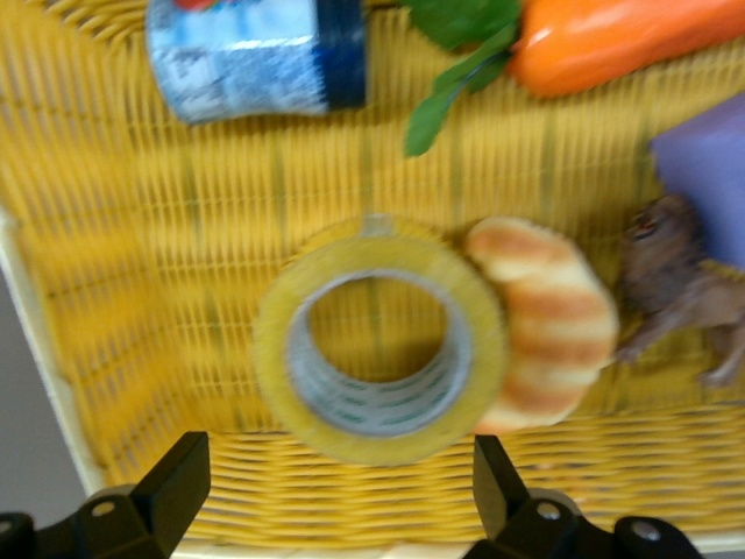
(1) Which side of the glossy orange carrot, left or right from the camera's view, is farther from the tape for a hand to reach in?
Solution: right
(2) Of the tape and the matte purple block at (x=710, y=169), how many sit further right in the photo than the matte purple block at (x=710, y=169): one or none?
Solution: none
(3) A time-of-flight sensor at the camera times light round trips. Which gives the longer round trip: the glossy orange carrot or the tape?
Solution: the tape
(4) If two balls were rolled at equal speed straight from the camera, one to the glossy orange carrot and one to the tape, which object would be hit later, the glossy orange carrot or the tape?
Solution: the tape
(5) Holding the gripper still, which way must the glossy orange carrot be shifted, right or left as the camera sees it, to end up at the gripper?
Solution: left
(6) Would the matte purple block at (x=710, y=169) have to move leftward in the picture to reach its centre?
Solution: yes
